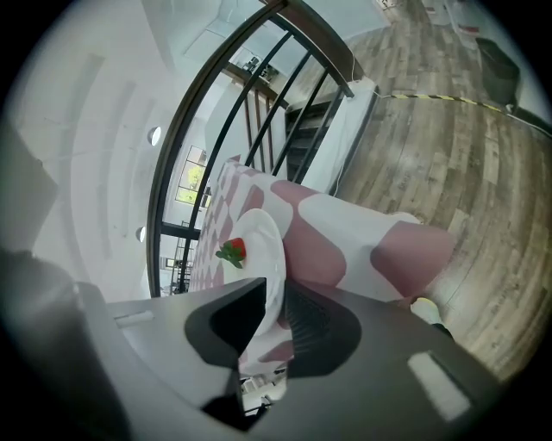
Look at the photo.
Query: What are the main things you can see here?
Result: Strawberry, white plate, patterned tablecloth, black railing, wood floor
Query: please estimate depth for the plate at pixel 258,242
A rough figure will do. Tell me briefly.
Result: Depth: 15 cm.
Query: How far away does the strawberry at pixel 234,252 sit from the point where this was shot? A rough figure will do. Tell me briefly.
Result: Around 16 cm.
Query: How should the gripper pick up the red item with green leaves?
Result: Grip it gently so it isn't squashed
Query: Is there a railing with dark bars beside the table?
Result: Yes, there is
